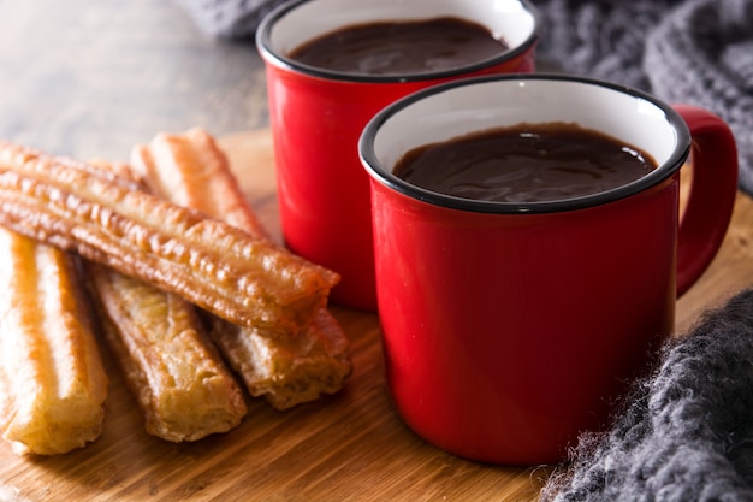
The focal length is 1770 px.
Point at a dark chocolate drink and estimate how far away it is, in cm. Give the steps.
Location: (526, 164)
Opposite edges: (393, 171), (653, 161)
Apparent span = √((653 - 393)² + (171 - 161)²) = 260 px
Real span ≈ 7.0 cm
Depth = focal length · real span / apparent span = 1770 · 7.0 / 260 = 47.7 cm
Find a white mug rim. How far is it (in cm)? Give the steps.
Location: (522, 206)
Opposite edges: (359, 153), (688, 151)
Apparent span = √((688 - 359)² + (153 - 151)²) = 329 px
Real span ≈ 8.2 cm
Depth = focal length · real span / apparent span = 1770 · 8.2 / 329 = 44.1 cm
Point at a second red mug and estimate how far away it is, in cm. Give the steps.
Location: (537, 266)
Opposite edges: (417, 432), (656, 100)
Apparent span = √((656 - 417)² + (432 - 100)²) = 409 px
Real span ≈ 10.5 cm
Depth = focal length · real span / apparent span = 1770 · 10.5 / 409 = 45.4 cm
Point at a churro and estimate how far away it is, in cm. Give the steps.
Location: (164, 354)
Opposite edges: (94, 161), (209, 433)
Apparent span = √((209 - 94)² + (433 - 161)²) = 295 px
Real span ≈ 8.2 cm
Depth = focal length · real span / apparent span = 1770 · 8.2 / 295 = 49.2 cm
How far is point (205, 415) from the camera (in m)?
0.482
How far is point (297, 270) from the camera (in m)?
0.492
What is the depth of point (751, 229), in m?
0.560
